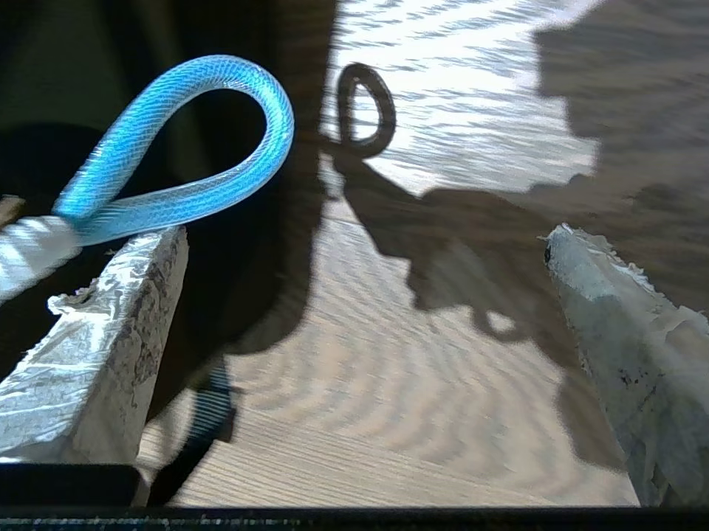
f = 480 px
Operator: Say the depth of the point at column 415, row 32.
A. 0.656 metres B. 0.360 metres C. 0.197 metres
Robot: C
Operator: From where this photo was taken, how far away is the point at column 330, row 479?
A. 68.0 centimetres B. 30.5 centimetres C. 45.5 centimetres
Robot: B
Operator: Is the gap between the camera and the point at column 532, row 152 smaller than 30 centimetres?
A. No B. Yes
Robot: B
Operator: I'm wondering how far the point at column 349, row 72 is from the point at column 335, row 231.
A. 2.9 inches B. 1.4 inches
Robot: A
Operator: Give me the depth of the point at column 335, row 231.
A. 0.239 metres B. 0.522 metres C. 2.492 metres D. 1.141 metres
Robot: A
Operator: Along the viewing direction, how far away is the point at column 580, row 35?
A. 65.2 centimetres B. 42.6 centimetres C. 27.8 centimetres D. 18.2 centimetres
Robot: D
